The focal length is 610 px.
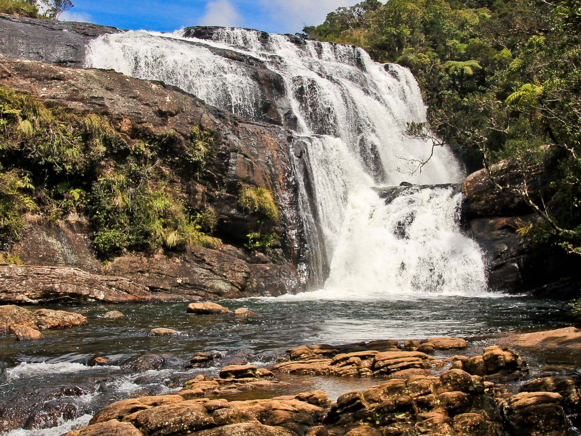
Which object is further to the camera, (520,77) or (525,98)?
(520,77)

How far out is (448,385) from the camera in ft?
19.6

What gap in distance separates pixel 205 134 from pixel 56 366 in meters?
12.1

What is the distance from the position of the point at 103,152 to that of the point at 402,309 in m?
10.0

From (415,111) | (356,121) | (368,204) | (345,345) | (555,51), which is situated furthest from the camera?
(415,111)

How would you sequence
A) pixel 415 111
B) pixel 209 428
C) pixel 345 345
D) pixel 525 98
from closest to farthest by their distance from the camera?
1. pixel 209 428
2. pixel 345 345
3. pixel 525 98
4. pixel 415 111

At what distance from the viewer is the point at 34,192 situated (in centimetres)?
1761

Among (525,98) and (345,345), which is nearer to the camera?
(345,345)

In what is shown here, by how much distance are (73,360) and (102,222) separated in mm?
8989

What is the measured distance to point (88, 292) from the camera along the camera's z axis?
15531mm

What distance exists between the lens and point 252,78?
25557 mm

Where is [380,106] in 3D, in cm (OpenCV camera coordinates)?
(422, -522, 2810)

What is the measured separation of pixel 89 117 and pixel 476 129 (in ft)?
43.4

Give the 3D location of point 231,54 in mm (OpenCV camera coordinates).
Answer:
(-2511, -7091, 26534)

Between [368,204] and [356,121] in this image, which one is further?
[356,121]

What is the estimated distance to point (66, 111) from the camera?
729 inches

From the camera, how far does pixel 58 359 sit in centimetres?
937

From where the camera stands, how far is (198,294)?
57.2 ft

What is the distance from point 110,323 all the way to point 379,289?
954 centimetres

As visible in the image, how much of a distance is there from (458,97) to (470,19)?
13.2m

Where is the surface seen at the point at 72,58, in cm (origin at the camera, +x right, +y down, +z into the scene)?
(-841, -618, 2406)

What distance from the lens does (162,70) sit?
2432cm

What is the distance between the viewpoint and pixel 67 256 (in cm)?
1677
